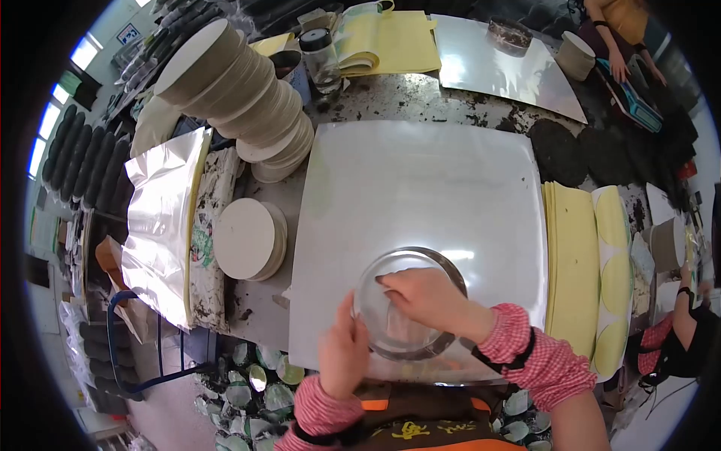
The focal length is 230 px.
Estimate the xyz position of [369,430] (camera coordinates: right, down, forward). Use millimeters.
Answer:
(-14, 331, 290)

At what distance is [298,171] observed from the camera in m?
0.488

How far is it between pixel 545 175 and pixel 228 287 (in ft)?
2.575

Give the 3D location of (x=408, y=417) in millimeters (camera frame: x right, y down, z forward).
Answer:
(54, 321, 312)

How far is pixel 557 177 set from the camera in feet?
1.381

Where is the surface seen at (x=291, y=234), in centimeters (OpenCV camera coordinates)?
(-17.7, -0.2, 45.2)

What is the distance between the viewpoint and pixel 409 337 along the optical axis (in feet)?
1.477

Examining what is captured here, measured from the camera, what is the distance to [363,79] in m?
0.531

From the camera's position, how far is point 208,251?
16.21 inches

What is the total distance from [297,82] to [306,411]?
0.642m

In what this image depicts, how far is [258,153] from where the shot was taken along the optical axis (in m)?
0.392

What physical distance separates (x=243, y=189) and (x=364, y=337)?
0.454 metres

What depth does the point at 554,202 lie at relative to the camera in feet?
1.300

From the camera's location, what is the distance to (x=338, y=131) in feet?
1.711

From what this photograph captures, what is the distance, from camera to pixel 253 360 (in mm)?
1005

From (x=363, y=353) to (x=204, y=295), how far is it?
38.6 cm
